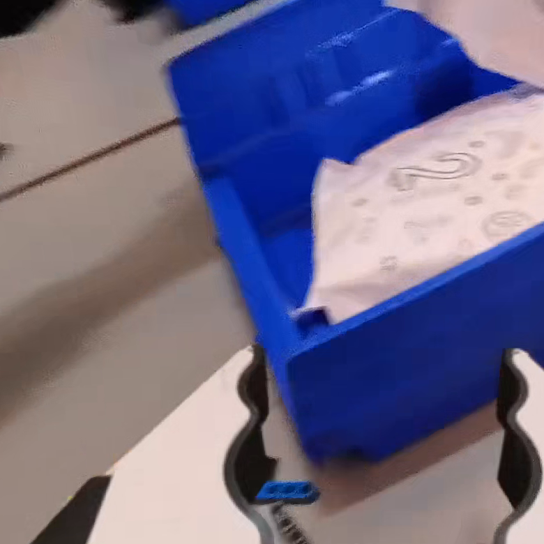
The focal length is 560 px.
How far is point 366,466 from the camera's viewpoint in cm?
23.6

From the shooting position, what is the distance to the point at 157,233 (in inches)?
16.64

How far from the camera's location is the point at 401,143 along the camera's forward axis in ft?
1.059

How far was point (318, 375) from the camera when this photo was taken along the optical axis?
0.561 ft

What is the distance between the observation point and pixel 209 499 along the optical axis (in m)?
0.083

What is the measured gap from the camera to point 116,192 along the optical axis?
18.87 inches
